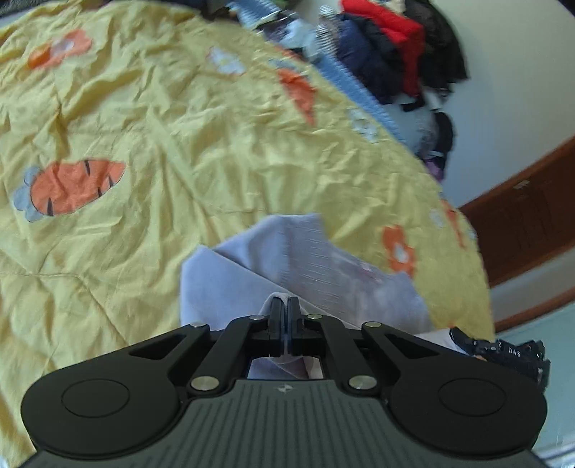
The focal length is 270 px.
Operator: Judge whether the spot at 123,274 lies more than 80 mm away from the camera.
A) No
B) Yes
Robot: B
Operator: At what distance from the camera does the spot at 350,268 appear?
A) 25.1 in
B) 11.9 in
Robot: B
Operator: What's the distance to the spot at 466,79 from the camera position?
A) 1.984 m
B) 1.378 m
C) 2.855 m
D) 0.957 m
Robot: B
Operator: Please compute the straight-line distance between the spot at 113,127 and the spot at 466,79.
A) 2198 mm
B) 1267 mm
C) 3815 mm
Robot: A
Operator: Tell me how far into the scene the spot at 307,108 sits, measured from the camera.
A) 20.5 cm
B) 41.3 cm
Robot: B
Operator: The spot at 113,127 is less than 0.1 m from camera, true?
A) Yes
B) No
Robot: B
